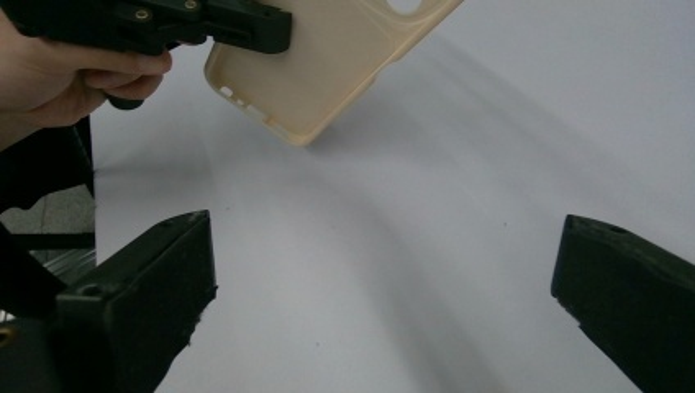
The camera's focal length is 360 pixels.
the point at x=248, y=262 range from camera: 24.3 cm
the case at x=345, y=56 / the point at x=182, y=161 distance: 20.4 cm
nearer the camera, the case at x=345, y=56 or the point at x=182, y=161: the case at x=345, y=56
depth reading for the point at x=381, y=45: 18.5 cm
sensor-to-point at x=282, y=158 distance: 29.1 cm
